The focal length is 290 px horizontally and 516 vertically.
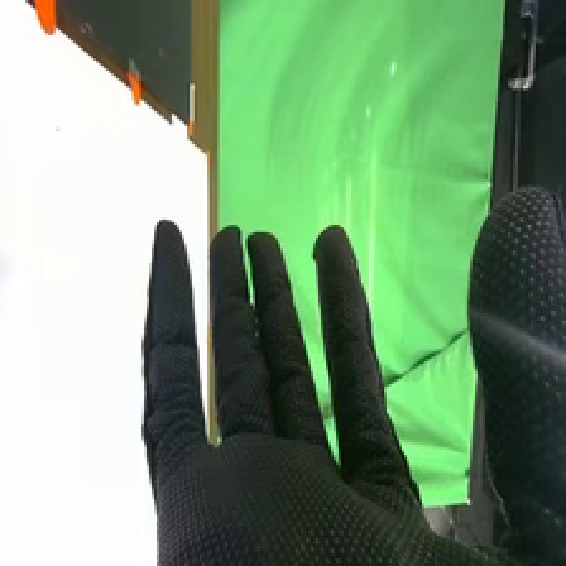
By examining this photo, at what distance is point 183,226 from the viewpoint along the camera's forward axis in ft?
1.06

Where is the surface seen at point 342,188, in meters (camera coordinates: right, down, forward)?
(0.249, -0.231, 1.259)

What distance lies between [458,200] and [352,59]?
0.59 meters

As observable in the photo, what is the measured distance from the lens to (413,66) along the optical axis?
123.8 centimetres

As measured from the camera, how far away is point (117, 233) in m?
0.21

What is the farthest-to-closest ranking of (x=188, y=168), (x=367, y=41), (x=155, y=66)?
(x=367, y=41)
(x=188, y=168)
(x=155, y=66)

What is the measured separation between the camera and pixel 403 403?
131.8cm

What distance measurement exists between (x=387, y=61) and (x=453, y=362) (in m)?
0.81

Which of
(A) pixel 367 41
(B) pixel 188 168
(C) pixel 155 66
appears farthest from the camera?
(A) pixel 367 41

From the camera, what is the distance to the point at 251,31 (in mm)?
1241

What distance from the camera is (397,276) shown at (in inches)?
50.05

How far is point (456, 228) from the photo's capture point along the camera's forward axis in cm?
126.2

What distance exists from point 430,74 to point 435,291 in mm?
538

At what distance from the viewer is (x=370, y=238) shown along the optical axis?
1.27 metres

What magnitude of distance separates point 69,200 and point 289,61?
1.20 metres

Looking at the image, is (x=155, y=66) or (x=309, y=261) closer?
(x=155, y=66)

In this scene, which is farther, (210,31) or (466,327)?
(466,327)

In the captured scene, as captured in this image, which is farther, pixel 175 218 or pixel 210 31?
pixel 210 31

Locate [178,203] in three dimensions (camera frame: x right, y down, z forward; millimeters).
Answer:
(-117, -48, 311)

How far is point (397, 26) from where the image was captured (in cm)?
123.1

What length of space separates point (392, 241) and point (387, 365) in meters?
0.32

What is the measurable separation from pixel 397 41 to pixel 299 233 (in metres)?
0.64

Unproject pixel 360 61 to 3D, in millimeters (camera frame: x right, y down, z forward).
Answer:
(324, -538, 1239)
